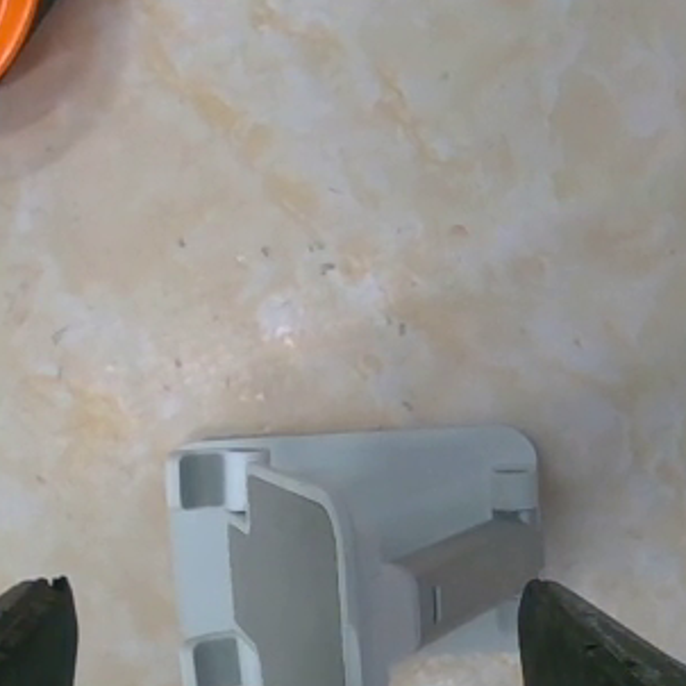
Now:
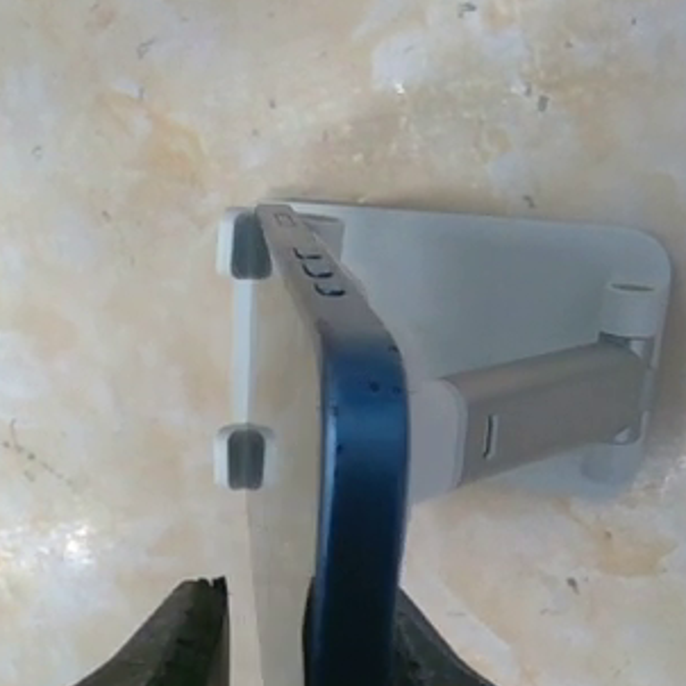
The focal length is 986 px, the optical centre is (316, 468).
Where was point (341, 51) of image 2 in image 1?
[231, 314]
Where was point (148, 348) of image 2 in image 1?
[95, 590]
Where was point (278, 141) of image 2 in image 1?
[188, 393]
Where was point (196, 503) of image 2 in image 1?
out of view
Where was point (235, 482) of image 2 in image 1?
out of view
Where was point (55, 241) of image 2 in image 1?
out of view
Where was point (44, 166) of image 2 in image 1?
out of view
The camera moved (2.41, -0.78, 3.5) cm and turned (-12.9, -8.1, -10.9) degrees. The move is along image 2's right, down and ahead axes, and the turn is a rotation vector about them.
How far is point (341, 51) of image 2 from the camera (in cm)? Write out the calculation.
In image 1: (231, 314)
Lens distortion: small
Without the rotation = (231, 314) rotated by (12.9, 8.1, 10.9) degrees = (424, 74)
Shift in x = 424 − 341 = 83 px
Pixels from centre = 424 − 316 = 108 px
Depth = (focal length × move right − pixels from centre × move ahead) ÷ shift = (986 × 2.41 − 108 × 3.5) ÷ 83 = (2376.26 − 378) ÷ 83 = 1998.26 ÷ 83 = 24.1 cm
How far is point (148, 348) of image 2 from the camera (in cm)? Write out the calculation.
In image 1: (95, 590)
Lens distortion: small
Without the rotation = (95, 590) rotated by (12.9, 8.1, 10.9) degrees = (240, 338)
Shift in x = 240 − 148 = 92 px
Pixels from centre = 240 − 316 = -76 px
Depth = (focal length × move right − pixels from centre × move ahead) ÷ shift = (986 × 2.41 − (-76) × 3.5) ÷ 92 = (2376.26 − (-266)) ÷ 92 = 2642.26 ÷ 92 = 28.7 cm
